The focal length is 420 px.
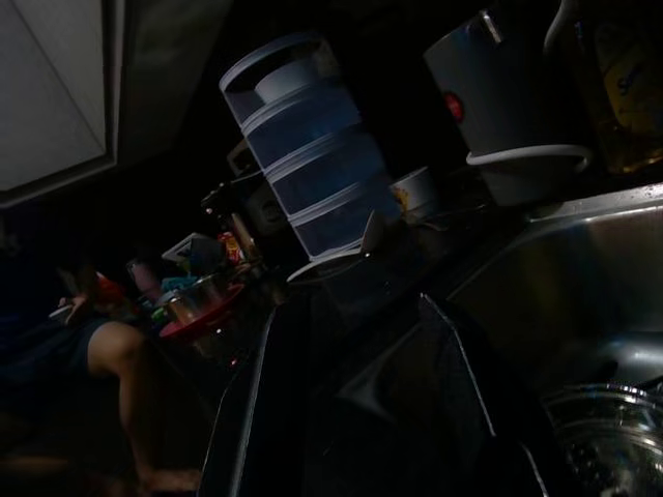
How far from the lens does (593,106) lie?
419 millimetres

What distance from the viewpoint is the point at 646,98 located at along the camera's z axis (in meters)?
0.397

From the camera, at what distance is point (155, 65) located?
92.8 cm

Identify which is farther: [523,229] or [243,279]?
[243,279]

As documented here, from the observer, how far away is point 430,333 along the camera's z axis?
0.100m

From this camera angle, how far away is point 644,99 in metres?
0.398

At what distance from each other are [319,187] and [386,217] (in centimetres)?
13.4

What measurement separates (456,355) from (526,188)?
473 mm

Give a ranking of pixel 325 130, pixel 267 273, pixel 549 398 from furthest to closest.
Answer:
pixel 267 273
pixel 325 130
pixel 549 398

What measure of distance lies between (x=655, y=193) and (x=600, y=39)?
0.153m

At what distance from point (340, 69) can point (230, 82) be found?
205 millimetres

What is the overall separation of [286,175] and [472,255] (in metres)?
0.400

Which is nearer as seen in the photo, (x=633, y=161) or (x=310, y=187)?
(x=633, y=161)

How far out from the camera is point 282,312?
0.094 meters

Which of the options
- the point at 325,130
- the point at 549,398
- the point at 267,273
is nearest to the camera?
the point at 549,398

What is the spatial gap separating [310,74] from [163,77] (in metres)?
0.431

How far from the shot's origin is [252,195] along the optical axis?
1031 millimetres

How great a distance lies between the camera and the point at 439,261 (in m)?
0.476

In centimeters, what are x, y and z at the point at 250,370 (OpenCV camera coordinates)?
(-1.5, 2.4, 7.6)

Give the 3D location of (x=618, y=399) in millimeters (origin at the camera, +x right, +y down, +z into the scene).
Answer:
(238, 132, 344)

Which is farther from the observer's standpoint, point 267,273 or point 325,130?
point 267,273

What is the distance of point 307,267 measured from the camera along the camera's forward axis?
0.767 m

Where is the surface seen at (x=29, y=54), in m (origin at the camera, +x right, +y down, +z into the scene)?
(-0.633, -0.389, 0.877)
